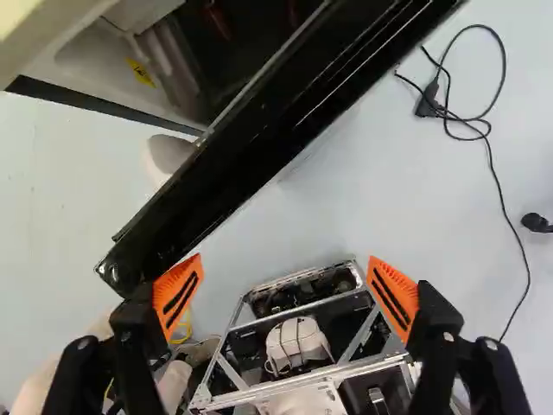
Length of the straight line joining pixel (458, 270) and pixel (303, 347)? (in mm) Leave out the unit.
862
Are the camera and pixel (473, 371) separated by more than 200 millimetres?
No
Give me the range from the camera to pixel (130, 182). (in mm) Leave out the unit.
939
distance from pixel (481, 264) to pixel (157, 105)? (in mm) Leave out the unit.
1333
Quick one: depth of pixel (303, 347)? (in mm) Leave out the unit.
569
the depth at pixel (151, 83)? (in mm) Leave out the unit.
268
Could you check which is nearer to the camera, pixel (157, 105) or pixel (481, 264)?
pixel (157, 105)
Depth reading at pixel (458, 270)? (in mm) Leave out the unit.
960
